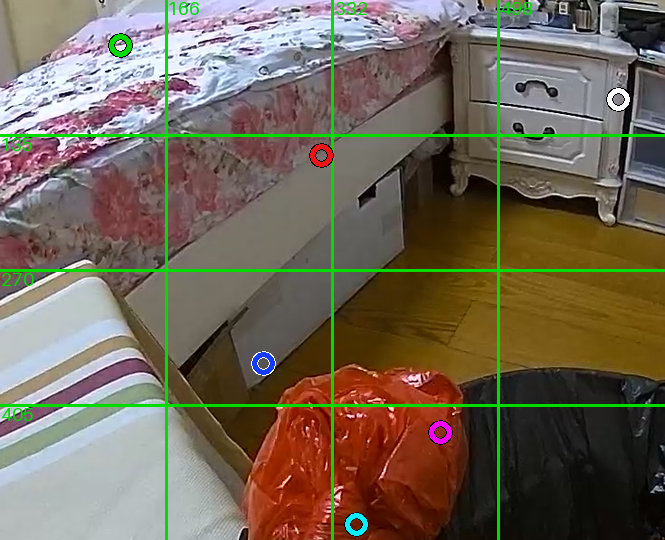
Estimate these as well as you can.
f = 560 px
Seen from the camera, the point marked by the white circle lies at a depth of 139.2 cm.
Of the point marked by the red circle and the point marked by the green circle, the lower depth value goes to the point marked by the red circle.
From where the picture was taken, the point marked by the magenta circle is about 9.5 cm away.
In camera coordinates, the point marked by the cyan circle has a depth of 8.4 cm.
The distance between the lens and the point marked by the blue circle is 112.6 cm.
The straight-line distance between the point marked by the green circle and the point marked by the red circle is 119.0 cm.
